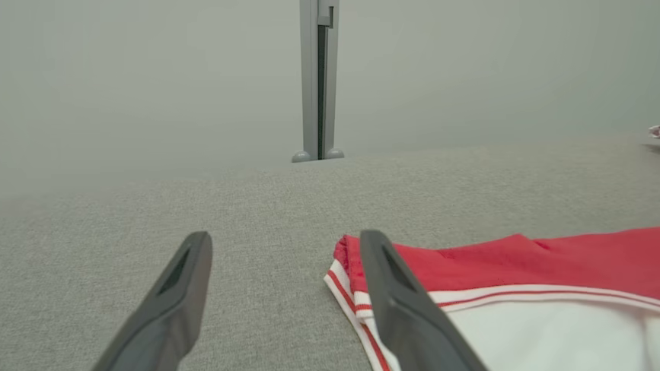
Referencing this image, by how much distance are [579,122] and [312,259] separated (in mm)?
871

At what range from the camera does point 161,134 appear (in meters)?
0.680

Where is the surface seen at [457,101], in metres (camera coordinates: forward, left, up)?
(0.800, -0.258, 0.170)

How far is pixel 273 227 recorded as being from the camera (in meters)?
0.293

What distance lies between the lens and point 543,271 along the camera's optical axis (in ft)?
0.783

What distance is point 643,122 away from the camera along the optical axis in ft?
3.033

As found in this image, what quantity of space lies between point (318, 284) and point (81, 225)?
0.221 m

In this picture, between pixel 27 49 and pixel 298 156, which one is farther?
pixel 298 156

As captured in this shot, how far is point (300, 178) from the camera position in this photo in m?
0.383

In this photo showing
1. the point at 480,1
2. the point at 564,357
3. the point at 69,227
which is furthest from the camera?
the point at 480,1

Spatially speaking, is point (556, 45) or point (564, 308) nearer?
point (564, 308)

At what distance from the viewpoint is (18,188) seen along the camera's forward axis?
64.3 centimetres

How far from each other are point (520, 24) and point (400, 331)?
82.8cm

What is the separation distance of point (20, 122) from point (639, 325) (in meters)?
0.831

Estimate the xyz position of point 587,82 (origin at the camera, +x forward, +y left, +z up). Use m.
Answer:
(0.843, -0.544, 0.218)

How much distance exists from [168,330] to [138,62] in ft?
2.187

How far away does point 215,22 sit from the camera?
0.628m

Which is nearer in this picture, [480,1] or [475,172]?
[475,172]

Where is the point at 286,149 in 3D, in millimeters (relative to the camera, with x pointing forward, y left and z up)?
(766, 89, 73)

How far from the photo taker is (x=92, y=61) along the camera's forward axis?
598 millimetres

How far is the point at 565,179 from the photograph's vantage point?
381 mm

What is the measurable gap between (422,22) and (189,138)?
47.8 centimetres

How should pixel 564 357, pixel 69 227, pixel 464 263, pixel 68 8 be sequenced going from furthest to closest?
pixel 68 8 > pixel 69 227 > pixel 464 263 > pixel 564 357
